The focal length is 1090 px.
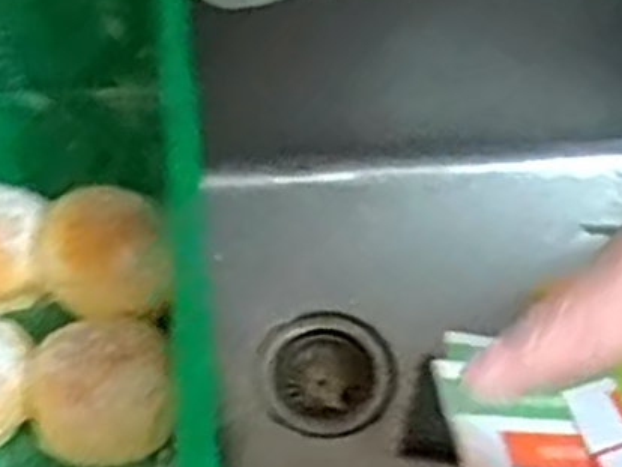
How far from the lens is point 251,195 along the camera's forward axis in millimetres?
946

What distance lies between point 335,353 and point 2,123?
13.60 inches

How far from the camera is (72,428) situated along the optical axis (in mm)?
569

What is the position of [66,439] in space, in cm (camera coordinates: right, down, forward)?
(-12.9, 10.8, 57.1)

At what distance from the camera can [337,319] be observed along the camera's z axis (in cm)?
90.9

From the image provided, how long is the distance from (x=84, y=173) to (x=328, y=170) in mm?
297

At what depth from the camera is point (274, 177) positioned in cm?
94.9

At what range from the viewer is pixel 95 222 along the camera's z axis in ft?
2.050

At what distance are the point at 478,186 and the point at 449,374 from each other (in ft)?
1.430

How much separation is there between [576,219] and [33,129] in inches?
19.54

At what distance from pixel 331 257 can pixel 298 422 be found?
16.8 centimetres

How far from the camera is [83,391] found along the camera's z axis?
572 millimetres

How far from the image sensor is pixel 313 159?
0.957 m

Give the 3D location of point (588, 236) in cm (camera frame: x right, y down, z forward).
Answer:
(24.6, 0.3, 97.0)

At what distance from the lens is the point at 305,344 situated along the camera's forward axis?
89.2 centimetres

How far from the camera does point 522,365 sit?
0.318 meters

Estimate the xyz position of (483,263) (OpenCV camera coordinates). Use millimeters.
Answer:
(156, 27, 989)

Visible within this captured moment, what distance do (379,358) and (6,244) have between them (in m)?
0.386
